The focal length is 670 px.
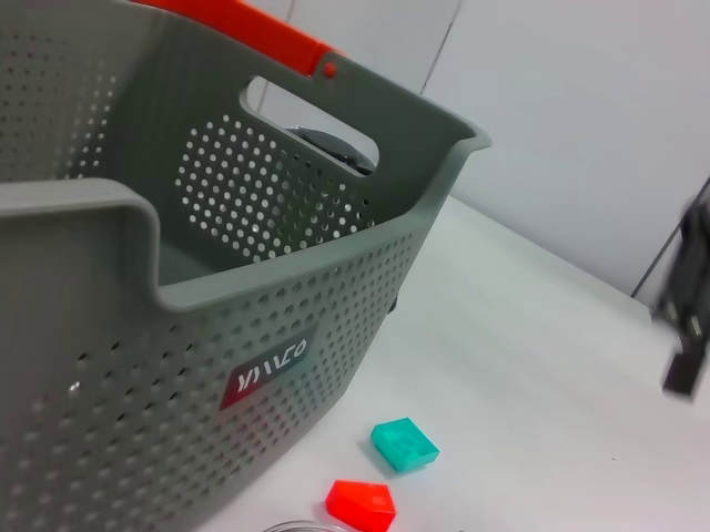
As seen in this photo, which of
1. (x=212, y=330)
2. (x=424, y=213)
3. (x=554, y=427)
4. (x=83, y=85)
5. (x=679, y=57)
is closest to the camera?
(x=212, y=330)

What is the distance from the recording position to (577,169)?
890mm

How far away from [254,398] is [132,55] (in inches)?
11.05

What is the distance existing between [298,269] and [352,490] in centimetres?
17.4

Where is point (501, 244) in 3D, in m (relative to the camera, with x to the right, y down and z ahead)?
(0.198, -0.033, 0.868)

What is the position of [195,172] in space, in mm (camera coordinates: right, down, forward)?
(-111, -72, 493)

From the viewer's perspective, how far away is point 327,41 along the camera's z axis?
701 mm

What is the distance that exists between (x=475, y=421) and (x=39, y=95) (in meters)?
0.361

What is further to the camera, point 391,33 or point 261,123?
point 391,33

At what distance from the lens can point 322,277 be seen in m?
0.270

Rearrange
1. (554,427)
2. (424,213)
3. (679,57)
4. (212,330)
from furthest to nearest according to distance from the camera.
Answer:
(679,57) > (554,427) > (424,213) > (212,330)

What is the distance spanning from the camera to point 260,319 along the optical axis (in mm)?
243

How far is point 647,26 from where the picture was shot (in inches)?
32.04

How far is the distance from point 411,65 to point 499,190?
0.210 m

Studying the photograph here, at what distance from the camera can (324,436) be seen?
412 millimetres

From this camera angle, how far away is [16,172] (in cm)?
42.9

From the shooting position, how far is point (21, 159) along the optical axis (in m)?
0.428

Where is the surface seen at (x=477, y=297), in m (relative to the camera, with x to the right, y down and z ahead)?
(0.132, 0.028, 0.687)

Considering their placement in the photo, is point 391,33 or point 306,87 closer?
point 306,87

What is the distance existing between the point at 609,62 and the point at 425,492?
649mm

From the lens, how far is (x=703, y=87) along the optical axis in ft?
2.627

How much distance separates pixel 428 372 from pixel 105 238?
39.6cm

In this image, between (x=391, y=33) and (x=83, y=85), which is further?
(x=391, y=33)
